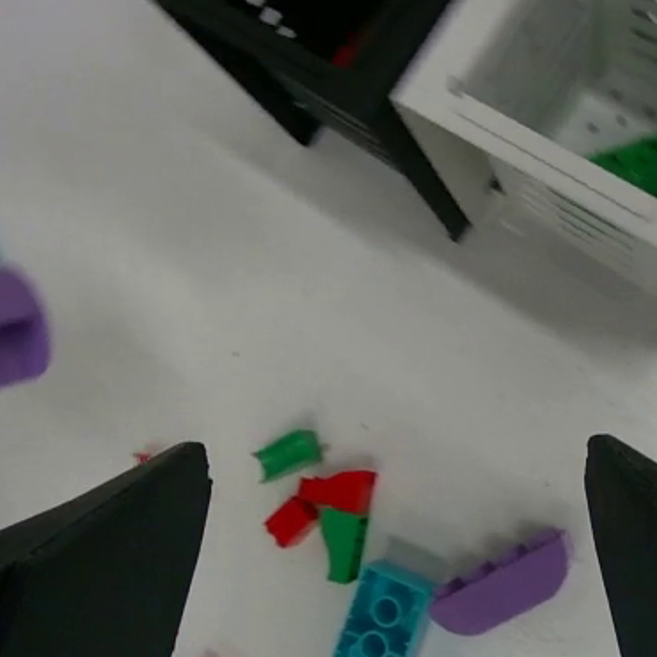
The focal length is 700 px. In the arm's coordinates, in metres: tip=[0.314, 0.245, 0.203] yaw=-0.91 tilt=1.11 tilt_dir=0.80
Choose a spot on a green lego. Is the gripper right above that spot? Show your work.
Green lego: pixel (343, 528)
Spot straight below the gripper: (517, 487)
Error right in the picture ~ -0.078 m
Error up in the picture ~ -0.017 m
Picture right, in the arm's axes = (cos(yaw), sin(yaw)) = (cos(-0.91), sin(-0.91)) = (0.614, -0.790)
Picture up, in the arm's axes = (-sin(yaw), cos(yaw)) = (0.790, 0.614)
Move = error right * picture right + error up * picture up = -0.078 * (0.614, -0.790) + (-0.017) * (0.790, 0.614) = (-0.061, 0.051) m
Goal = tip + move = (0.314, 0.245) + (-0.061, 0.051) = (0.253, 0.296) m
Distance to move = sqrt((-0.061)**2 + 0.051**2) = 0.080 m
Lined up (within 0.02 m)? 0.080 >= 0.02, so no
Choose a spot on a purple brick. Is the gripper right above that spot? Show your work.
Purple brick: pixel (514, 581)
Spot straight below the gripper: (517, 487)
Error right in the picture ~ 0.001 m
Error up in the picture ~ -0.038 m
Picture right, in the arm's axes = (cos(yaw), sin(yaw)) = (cos(-0.91), sin(-0.91)) = (0.614, -0.790)
Picture up, in the arm's axes = (-sin(yaw), cos(yaw)) = (0.790, 0.614)
Move = error right * picture right + error up * picture up = 0.001 * (0.614, -0.790) + (-0.038) * (0.790, 0.614) = (-0.029, -0.024) m
Goal = tip + move = (0.314, 0.245) + (-0.029, -0.024) = (0.285, 0.221) m
Distance to move = sqrt((-0.029)**2 + (-0.024)**2) = 0.038 m
Lined up (within 0.02 m)? 0.038 >= 0.02, so no
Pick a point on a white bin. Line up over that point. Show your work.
White bin: pixel (585, 43)
Spot straight below the gripper: (517, 487)
Error right in the picture ~ 0.045 m
Error up in the picture ~ 0.165 m
Picture right, in the arm's axes = (cos(yaw), sin(yaw)) = (cos(-0.91), sin(-0.91)) = (0.614, -0.790)
Picture up, in the arm's axes = (-sin(yaw), cos(yaw)) = (0.790, 0.614)
Move = error right * picture right + error up * picture up = 0.045 * (0.614, -0.790) + 0.165 * (0.790, 0.614) = (0.158, 0.066) m
Goal = tip + move = (0.314, 0.245) + (0.158, 0.066) = (0.472, 0.311) m
Distance to move = sqrt(0.158**2 + 0.066**2) = 0.171 m
Already lined up (within 0.02 m)? 0.171 >= 0.02, so no
